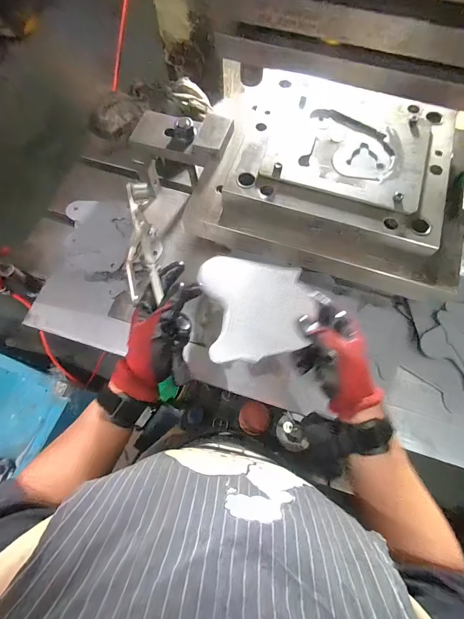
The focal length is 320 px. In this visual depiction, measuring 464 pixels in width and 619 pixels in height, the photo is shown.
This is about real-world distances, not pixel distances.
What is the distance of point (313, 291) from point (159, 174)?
50.8 centimetres

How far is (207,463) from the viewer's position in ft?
1.00

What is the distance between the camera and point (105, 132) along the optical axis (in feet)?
2.51

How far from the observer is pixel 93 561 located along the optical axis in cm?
20.5

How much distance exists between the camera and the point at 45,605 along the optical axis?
179mm

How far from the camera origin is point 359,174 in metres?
0.49

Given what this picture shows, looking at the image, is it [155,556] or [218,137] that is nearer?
[155,556]

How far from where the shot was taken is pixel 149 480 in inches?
10.86

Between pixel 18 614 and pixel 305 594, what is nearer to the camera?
pixel 18 614

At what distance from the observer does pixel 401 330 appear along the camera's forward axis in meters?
0.60

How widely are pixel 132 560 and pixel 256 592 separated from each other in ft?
0.27

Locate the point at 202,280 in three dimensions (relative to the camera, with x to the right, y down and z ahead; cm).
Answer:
(-3.8, -3.8, 41.6)

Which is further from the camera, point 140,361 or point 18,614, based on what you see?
point 140,361

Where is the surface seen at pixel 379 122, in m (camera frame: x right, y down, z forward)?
(0.240, -0.305, 0.517)

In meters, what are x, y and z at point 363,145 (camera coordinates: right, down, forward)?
(0.209, -0.261, 0.504)

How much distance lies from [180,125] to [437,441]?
71.3 cm

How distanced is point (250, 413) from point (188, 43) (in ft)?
2.83

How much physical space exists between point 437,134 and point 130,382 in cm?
59.9

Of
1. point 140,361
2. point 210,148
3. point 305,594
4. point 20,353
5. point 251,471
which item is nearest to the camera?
point 305,594

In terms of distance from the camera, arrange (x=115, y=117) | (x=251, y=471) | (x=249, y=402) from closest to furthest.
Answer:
(x=251, y=471) < (x=249, y=402) < (x=115, y=117)

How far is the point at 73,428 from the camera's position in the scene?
1.209 ft

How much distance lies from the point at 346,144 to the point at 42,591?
2.001ft

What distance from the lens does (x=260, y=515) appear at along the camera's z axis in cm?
24.5
